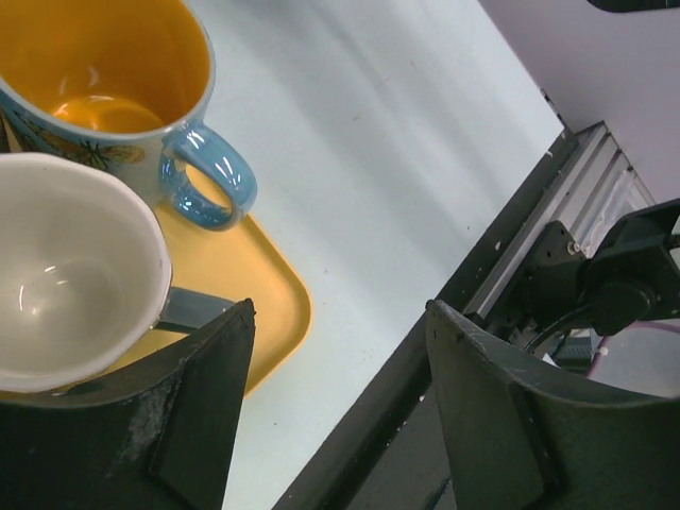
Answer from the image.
Given the gripper's current pointing direction, how far ahead of the fingertips is the mug at <107, 82> (centimetres)? Format: JSON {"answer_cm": 15.2}
Measured only along the gripper's pointing direction, how far away from the fingertips is the handle at <189, 310> (centimetres)? Format: JSON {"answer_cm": 1.0}
Need to know: does aligning with the mug at <107, 82> require a leftward move of the jaws? Format: JSON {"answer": true}
How far across, left or right, is the handle at <189, 310> from the jaws (centimetres)? Format: JSON Positive means right. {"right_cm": -6.1}
